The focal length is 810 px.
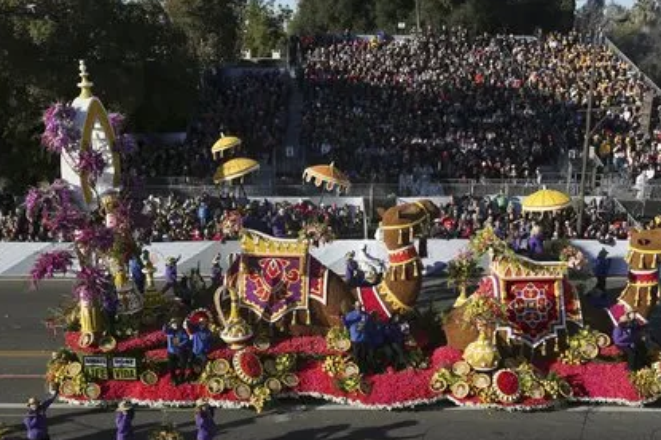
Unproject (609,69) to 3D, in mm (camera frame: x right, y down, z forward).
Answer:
(14294, -7729, 41888)

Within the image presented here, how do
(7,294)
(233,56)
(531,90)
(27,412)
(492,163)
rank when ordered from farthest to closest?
(233,56) → (531,90) → (492,163) → (7,294) → (27,412)

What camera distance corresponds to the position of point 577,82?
39976 mm

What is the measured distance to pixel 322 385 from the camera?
14.6m

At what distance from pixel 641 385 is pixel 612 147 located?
820 inches

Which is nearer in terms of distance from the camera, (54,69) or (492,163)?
(54,69)

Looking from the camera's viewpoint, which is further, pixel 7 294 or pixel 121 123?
pixel 7 294

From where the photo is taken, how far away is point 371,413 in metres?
14.2

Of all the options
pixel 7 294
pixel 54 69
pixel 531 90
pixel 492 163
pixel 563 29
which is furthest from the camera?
pixel 563 29

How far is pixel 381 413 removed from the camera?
46.6 ft

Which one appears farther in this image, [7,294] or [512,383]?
[7,294]

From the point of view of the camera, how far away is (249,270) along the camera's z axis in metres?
15.8

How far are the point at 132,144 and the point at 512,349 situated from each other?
26.1 feet

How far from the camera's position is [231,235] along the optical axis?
23.6 meters

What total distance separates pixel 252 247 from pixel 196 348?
2389 millimetres

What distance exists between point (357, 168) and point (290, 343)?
17518mm

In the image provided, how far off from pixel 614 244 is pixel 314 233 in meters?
9.17

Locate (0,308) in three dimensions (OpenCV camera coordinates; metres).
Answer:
(-8.24, 2.21, 20.13)

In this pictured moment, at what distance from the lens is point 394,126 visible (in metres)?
35.1

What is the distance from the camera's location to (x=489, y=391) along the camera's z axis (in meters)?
14.3

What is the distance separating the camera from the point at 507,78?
40.5 meters

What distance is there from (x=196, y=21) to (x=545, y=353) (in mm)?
33103

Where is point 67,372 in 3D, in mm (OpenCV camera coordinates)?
(-4703, 2720, 14458)
